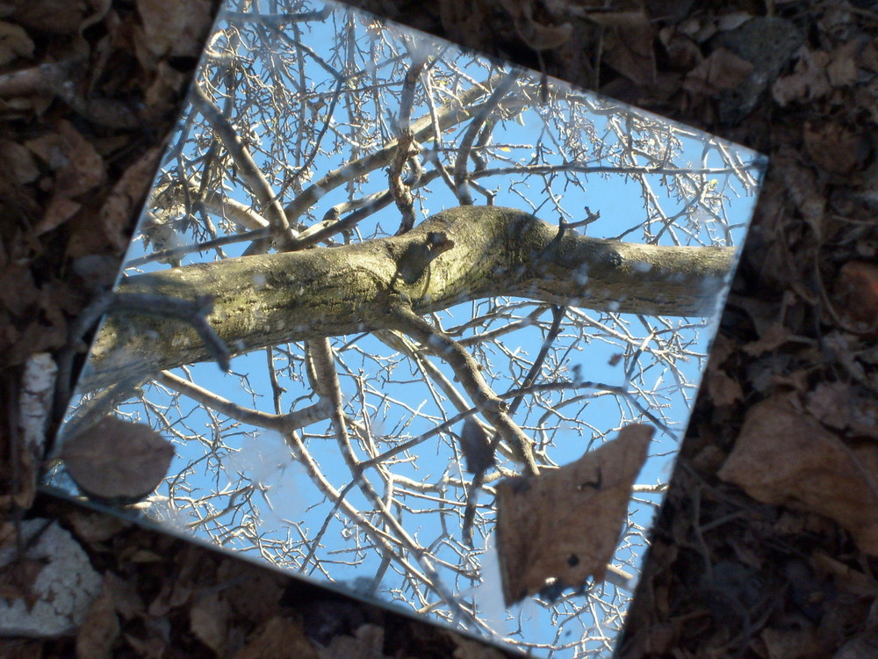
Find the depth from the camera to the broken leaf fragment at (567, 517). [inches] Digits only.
11.4
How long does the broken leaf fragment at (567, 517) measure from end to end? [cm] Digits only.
6.3
